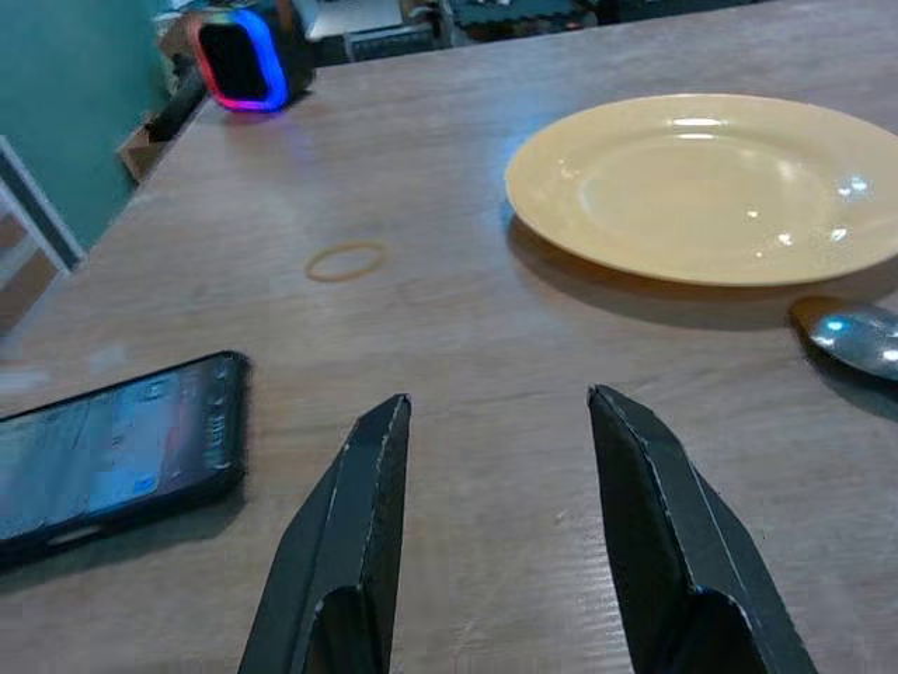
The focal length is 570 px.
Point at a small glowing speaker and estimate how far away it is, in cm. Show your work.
Position in the image: (250, 48)
Endpoints: (203, 73), (304, 36)
Span in the image = sqrt((304 - 203)^2 + (73 - 36)^2) = 108 px
Real span: about 9.9 cm
Depth = focal length * real span / span in the image = 570 * 9.9 / 108 = 52.2 cm
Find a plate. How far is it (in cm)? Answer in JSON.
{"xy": [693, 188], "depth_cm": 31.6}
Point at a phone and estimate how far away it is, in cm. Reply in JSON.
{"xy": [101, 462], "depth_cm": 20.9}
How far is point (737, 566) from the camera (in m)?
0.07
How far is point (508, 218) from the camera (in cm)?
32.7
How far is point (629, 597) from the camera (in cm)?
8.0
